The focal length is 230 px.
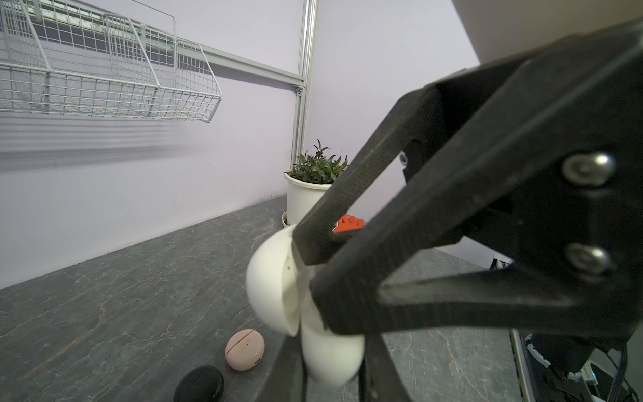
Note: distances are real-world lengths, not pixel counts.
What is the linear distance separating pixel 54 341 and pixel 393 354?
0.458 meters

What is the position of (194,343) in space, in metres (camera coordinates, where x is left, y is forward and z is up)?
(0.176, 0.327, -0.184)

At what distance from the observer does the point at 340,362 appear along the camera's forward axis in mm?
65

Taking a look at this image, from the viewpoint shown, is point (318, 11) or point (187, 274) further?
point (318, 11)

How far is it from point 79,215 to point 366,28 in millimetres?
834

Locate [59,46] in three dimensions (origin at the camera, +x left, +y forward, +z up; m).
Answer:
(0.399, 0.362, 0.220)

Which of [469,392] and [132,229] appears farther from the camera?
[132,229]

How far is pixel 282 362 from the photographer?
7.0 centimetres

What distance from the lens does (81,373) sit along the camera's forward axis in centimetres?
28.0

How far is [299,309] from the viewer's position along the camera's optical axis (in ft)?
0.244

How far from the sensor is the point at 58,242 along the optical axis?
1.407ft

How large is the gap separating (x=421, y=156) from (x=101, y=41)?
557 millimetres

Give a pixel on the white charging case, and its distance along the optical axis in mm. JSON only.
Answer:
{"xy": [272, 281], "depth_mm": 72}

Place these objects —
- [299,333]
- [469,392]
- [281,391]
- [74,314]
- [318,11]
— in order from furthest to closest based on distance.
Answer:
[318,11] → [74,314] → [469,392] → [299,333] → [281,391]

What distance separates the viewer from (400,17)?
2.135 feet

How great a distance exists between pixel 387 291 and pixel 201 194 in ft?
2.203

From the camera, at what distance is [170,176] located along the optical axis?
563mm

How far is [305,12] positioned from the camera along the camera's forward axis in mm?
761
